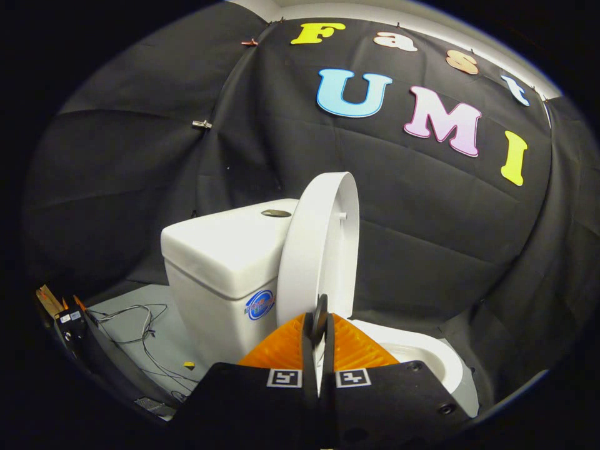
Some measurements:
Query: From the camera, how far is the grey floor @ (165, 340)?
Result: 0.452 m
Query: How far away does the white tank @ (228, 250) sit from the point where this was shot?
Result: 0.158 m
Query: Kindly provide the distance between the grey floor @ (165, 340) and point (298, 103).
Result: 1.113 m
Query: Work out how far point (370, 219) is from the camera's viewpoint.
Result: 0.729 m
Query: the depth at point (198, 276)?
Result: 0.157 m
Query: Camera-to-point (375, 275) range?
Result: 0.776 m
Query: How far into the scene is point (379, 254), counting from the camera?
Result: 0.750 m
